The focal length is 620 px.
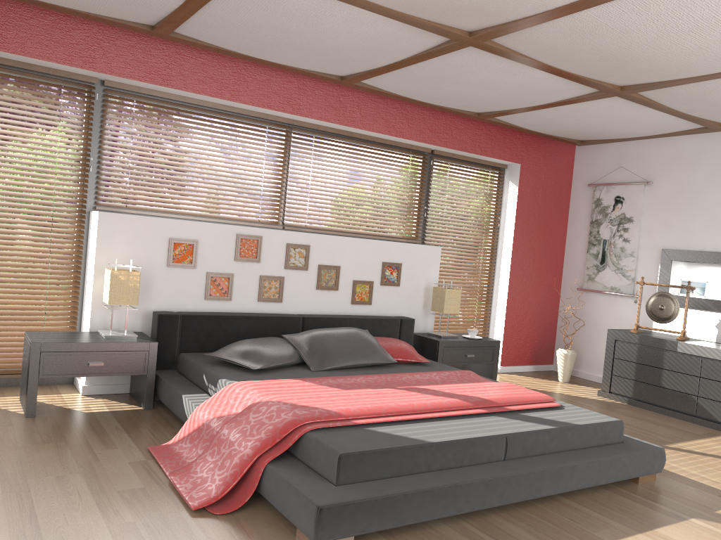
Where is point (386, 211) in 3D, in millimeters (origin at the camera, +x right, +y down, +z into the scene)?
(230, -520, 5588)

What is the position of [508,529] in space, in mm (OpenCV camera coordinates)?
(622, 1091, 2619)

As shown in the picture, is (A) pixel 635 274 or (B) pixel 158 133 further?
(A) pixel 635 274

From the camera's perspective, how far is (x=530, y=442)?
3.03m

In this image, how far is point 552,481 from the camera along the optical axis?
290 cm

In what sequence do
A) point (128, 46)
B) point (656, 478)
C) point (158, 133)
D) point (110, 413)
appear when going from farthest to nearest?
point (158, 133)
point (128, 46)
point (110, 413)
point (656, 478)

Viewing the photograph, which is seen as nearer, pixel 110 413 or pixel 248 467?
pixel 248 467

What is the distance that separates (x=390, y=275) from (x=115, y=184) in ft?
7.50

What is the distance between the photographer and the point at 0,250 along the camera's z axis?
4.05 m

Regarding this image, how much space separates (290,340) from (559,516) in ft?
6.75

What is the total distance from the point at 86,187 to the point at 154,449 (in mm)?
2003

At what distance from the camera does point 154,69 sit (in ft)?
13.9

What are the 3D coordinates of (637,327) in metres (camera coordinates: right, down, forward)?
(2.44, 0.51, 5.50)

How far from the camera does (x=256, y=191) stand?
16.3 feet

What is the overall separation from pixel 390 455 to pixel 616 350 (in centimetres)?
360

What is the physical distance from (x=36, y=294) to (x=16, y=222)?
50cm

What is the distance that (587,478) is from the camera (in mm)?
3045

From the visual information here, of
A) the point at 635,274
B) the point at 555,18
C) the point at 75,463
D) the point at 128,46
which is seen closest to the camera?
the point at 75,463

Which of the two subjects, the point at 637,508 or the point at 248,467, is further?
the point at 637,508

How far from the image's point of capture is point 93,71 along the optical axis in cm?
404

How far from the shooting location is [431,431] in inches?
113

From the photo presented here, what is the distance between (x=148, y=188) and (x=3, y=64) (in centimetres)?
115

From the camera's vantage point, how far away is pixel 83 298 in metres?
4.31
